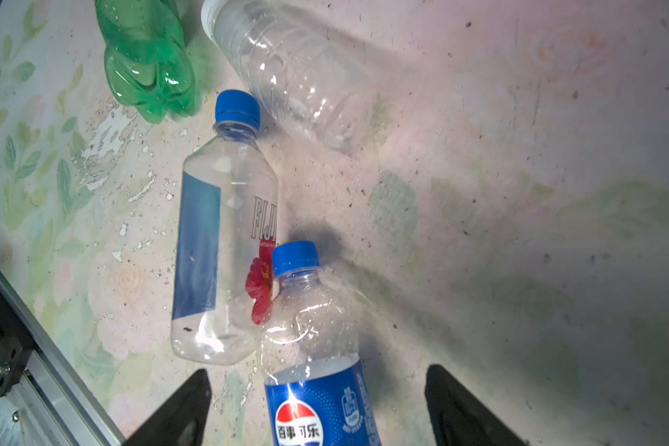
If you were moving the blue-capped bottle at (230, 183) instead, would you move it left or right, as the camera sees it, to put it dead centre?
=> right
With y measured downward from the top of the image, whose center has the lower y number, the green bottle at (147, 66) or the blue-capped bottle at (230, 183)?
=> the green bottle
